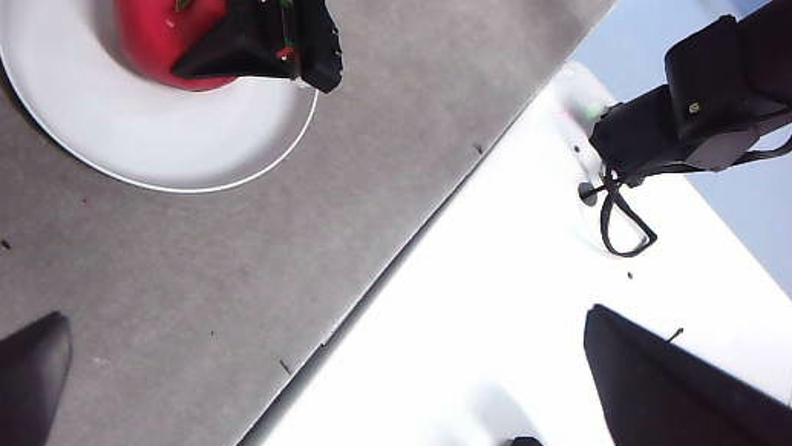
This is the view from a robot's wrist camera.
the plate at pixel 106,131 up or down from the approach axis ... down
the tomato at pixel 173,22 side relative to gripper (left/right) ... left
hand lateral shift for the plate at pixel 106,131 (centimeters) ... left by 12.3
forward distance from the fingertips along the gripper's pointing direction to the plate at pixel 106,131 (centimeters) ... 25.7
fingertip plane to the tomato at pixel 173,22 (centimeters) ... 26.2
